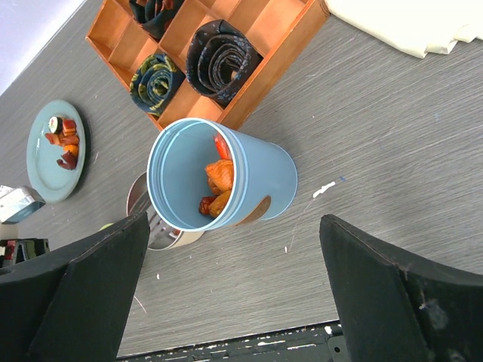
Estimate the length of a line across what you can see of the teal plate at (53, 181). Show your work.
Real size ≈ 21.7 cm
Opposite edges: (56, 100), (56, 202)
Size in pixels = 202 - 100 = 102 px
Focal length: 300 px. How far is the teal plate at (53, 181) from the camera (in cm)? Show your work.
Distance = focal length * real size / size in pixels = 300 * 21.7 / 102 = 63.8 cm
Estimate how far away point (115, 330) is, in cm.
11.1
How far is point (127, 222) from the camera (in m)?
0.128
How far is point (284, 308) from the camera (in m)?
0.384
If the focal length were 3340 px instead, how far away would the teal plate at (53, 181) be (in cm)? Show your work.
Distance = focal length * real size / size in pixels = 3340 * 21.7 / 102 = 710.6 cm
